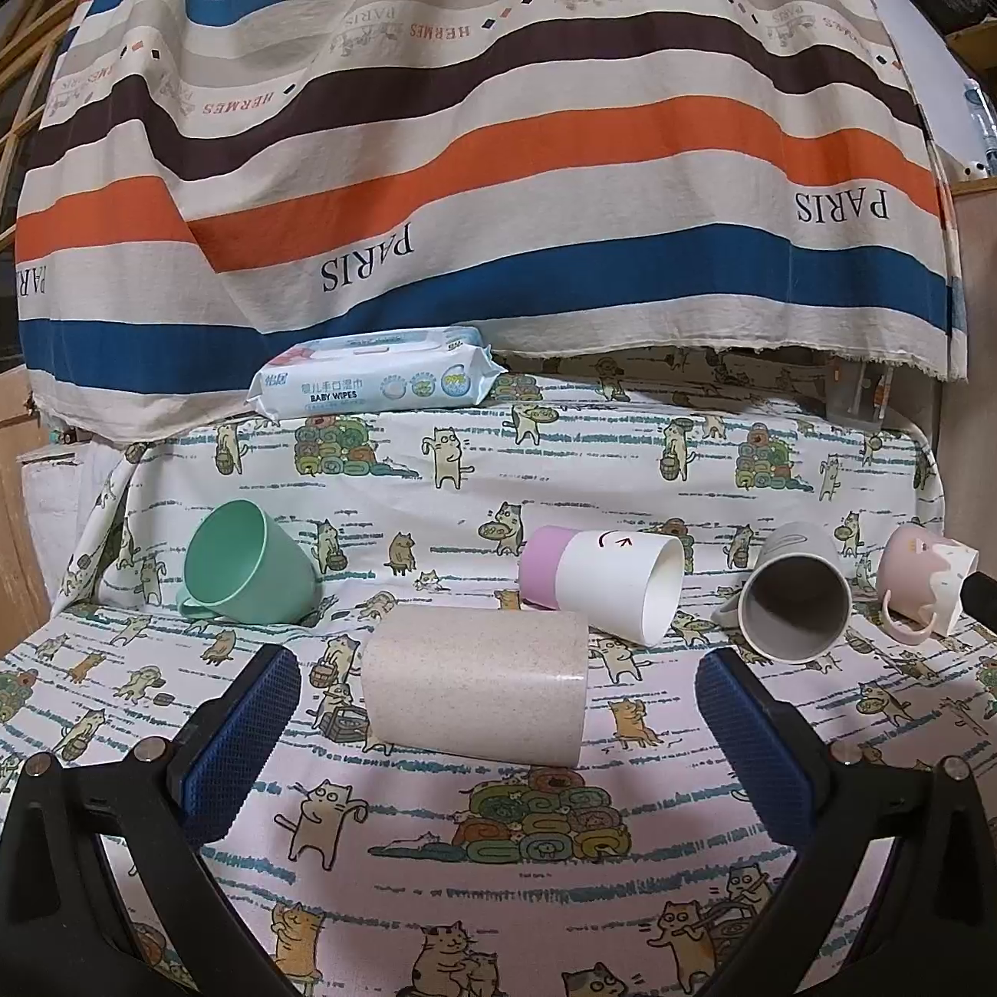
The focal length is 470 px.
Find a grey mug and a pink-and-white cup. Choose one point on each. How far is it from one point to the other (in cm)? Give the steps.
Grey mug: pixel (797, 603), depth: about 33.4 cm
Pink-and-white cup: pixel (601, 584), depth: about 30.3 cm
Difference across the image: about 18.7 cm
Depth difference = 33.4 - 30.3 = 3.1 cm
Distance = sqrt(difference across the image^2 + depth difference^2) = sqrt(18.7^2 + 3.1^2) = 19.0 cm
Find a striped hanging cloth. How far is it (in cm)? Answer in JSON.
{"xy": [482, 177], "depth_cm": 36.1}
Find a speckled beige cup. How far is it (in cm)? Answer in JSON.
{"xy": [475, 695], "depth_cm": 19.6}
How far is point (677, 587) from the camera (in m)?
0.34
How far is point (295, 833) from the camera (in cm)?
16.0
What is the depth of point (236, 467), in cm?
37.6
